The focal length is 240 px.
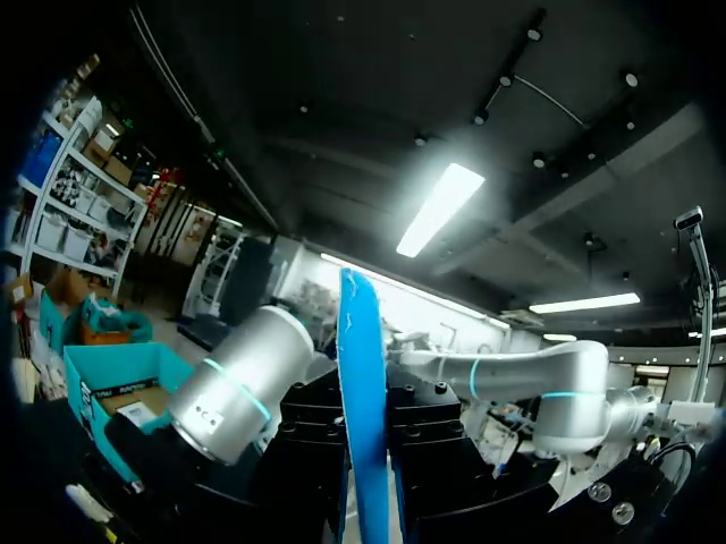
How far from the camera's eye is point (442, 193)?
1721 mm

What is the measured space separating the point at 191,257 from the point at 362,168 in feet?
10.83

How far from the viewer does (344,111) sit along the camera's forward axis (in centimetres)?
188.9

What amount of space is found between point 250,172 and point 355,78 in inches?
91.41

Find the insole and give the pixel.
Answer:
[363, 375]

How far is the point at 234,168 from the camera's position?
9.300 feet

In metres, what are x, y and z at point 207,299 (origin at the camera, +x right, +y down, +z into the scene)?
(-2.674, 0.345, 3.275)

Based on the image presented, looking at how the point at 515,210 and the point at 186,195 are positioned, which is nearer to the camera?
the point at 515,210

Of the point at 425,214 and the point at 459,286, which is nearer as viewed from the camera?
the point at 425,214

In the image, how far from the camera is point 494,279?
3.69m

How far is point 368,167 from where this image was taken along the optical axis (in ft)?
8.39

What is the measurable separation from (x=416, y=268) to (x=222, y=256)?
3.49 metres

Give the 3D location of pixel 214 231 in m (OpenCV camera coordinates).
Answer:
(-2.841, -0.862, 3.679)

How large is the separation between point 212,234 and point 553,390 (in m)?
4.70

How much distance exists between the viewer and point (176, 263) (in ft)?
10.17

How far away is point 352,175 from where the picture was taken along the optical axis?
274.2 cm

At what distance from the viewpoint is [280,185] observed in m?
3.44

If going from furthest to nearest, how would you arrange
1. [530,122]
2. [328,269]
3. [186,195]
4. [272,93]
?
[328,269] > [186,195] > [272,93] > [530,122]
